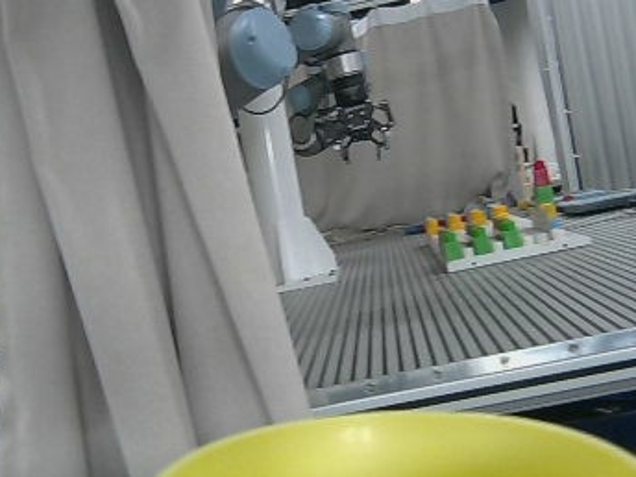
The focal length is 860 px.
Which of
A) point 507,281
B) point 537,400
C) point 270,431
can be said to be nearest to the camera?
point 270,431

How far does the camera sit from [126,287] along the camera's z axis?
3.015ft

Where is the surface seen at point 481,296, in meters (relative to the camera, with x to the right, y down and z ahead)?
(0.273, 0.097, 1.430)

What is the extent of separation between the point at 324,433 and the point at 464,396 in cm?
87.9

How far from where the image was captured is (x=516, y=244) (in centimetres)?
179.9

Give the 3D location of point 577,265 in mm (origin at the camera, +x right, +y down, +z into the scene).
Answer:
(467, 48, 1540)

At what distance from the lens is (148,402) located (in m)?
0.911

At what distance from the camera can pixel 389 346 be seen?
1.174 m

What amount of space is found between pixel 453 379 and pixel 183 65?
0.471 m

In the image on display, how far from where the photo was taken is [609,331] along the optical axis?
0.998 metres

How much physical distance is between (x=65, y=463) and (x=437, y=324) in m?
0.554

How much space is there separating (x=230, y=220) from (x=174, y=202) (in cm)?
6.9

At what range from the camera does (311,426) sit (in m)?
0.153

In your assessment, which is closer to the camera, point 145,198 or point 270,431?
point 270,431

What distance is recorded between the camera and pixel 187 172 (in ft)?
3.074

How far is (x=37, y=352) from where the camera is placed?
95.3 centimetres

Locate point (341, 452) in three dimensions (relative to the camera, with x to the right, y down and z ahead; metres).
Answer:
(0.004, 0.037, 0.151)

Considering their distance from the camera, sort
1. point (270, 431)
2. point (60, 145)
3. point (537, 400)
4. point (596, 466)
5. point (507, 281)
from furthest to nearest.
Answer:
point (507, 281) → point (537, 400) → point (60, 145) → point (270, 431) → point (596, 466)

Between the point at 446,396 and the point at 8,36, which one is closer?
the point at 8,36

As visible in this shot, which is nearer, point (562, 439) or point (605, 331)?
point (562, 439)

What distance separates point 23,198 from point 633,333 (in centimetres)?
70.6

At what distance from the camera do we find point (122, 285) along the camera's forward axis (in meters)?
0.918

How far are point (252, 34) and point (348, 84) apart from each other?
1.697 ft
